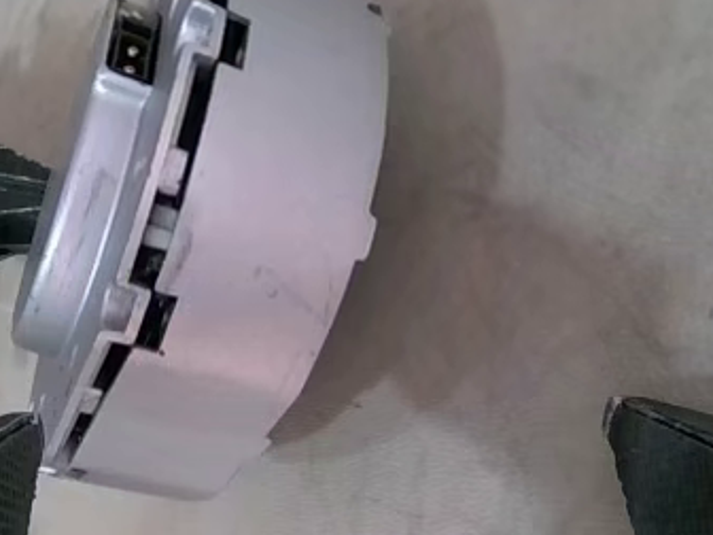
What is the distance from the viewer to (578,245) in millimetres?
122

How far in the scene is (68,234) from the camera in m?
0.113

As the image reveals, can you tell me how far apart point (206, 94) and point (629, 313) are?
6.2cm

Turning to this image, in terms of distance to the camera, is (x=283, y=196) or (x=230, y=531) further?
(x=230, y=531)

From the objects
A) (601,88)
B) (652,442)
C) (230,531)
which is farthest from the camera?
(230,531)

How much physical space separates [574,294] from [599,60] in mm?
33

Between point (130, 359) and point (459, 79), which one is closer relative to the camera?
point (130, 359)

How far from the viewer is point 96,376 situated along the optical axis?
0.110 meters

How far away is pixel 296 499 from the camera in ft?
0.518

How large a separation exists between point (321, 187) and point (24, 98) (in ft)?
0.765

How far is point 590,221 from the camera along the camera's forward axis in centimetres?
12.1

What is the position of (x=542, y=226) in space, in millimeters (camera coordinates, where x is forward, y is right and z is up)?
(127, 26, 6)

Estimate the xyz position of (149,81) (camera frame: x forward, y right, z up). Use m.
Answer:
(0.115, -0.028, 0.025)

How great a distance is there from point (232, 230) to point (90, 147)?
24 millimetres

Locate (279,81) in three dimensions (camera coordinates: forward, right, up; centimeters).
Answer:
(11.1, -1.0, 2.4)

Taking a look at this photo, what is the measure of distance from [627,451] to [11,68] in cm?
29.5

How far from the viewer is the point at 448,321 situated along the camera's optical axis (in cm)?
13.7

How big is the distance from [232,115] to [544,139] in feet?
0.159

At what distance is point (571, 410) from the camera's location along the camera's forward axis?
0.386 ft

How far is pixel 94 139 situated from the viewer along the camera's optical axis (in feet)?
0.369

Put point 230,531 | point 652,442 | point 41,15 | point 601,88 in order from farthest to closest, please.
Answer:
1. point 41,15
2. point 230,531
3. point 601,88
4. point 652,442

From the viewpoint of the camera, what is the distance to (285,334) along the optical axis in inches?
4.37

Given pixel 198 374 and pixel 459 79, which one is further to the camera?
pixel 459 79
